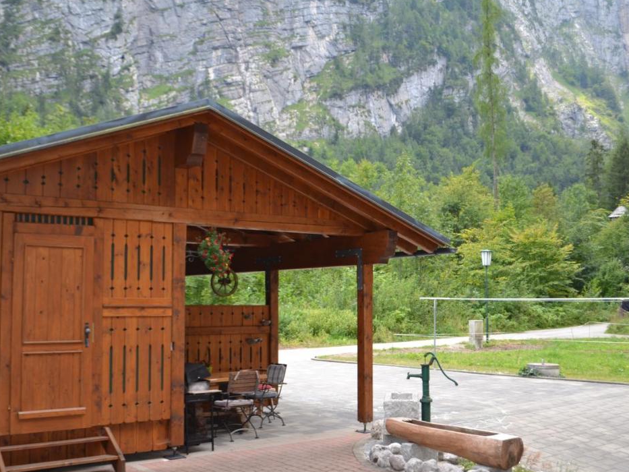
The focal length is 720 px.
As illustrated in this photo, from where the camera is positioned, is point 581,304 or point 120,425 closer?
point 120,425

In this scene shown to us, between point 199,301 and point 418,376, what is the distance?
16.5 metres

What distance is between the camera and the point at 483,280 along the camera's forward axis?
3286 centimetres

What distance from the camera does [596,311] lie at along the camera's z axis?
30971mm

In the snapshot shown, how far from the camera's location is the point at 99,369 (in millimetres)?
8038

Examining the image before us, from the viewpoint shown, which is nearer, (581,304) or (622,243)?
(581,304)

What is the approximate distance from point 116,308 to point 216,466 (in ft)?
7.05

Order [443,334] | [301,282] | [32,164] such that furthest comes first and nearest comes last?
1. [301,282]
2. [443,334]
3. [32,164]

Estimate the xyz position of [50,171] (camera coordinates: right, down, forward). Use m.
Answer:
(-2.91, -0.71, 7.83)

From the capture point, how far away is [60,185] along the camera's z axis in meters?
7.89

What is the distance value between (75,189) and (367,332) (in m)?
4.51

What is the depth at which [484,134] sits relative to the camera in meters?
48.8

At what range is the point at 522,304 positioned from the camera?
30154 millimetres

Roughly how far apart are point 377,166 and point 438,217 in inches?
1300

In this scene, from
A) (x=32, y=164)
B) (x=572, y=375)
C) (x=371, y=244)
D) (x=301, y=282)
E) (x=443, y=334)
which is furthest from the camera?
(x=301, y=282)

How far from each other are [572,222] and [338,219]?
40.3 m

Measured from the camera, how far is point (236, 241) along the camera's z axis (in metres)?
12.4

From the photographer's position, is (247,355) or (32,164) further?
(247,355)

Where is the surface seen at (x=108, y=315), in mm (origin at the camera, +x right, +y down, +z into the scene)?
(-2361, 909, 8150)

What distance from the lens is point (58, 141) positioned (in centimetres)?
748

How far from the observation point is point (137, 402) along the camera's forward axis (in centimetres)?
829

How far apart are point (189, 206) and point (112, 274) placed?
4.21 ft

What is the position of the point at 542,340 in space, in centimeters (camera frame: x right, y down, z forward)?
(765, 350, 2415)
